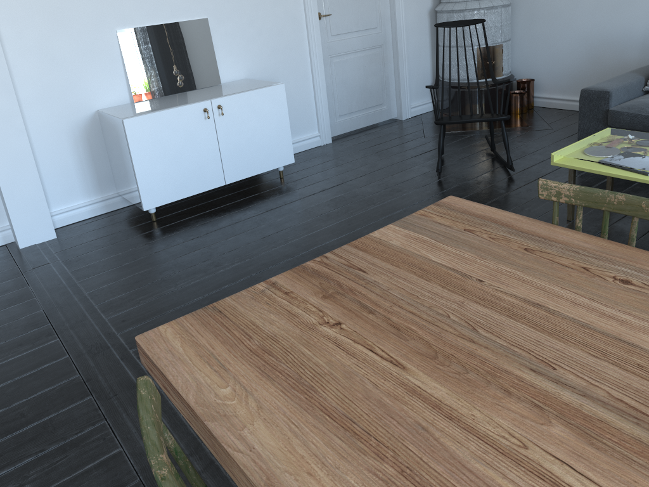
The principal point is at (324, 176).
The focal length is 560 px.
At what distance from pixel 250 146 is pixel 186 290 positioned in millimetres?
1440

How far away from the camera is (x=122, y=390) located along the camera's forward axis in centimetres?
213

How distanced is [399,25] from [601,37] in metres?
1.79

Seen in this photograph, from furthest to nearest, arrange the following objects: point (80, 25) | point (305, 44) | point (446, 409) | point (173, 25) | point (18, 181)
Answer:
point (305, 44) → point (173, 25) → point (80, 25) → point (18, 181) → point (446, 409)

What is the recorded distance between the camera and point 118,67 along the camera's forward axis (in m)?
3.90

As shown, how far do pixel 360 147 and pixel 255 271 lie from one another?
222 cm

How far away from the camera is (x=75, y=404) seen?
2.10m

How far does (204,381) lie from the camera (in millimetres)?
1023

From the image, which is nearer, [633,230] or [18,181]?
[633,230]

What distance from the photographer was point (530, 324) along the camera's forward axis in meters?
1.09

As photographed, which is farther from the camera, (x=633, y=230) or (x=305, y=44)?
(x=305, y=44)

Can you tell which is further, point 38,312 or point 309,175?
point 309,175

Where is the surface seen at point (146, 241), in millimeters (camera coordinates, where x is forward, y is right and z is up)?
(3461, -1106, -403)

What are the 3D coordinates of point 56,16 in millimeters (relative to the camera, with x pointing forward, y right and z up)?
(3603, -1729, 1037)

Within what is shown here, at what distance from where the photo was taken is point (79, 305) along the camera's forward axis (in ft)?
9.13

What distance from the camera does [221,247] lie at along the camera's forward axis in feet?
10.7

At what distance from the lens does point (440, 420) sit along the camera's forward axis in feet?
2.88

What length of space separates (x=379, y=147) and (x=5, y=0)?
9.64ft

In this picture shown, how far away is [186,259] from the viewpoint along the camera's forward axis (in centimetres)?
317

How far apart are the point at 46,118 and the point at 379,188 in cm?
228

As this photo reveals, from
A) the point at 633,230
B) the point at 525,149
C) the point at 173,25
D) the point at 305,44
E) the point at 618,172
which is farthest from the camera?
the point at 305,44

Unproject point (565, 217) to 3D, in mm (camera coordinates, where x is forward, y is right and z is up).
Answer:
(3149, 1357, -227)

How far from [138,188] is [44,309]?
1.01m
